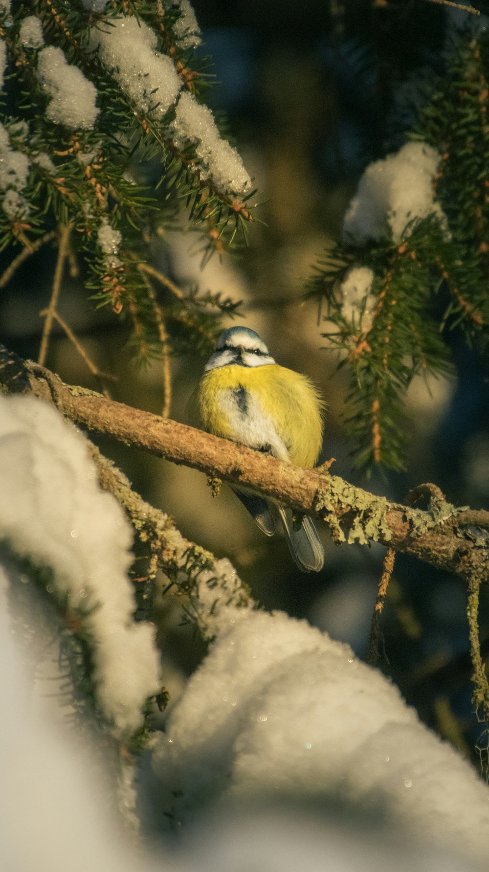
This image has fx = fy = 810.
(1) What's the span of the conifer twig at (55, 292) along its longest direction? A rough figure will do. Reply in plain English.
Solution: Roughly 0.07 metres at its longest.
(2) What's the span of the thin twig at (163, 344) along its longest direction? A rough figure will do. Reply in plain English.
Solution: Roughly 0.07 metres at its longest.
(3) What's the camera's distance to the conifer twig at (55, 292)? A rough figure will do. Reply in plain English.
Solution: 0.37 metres.
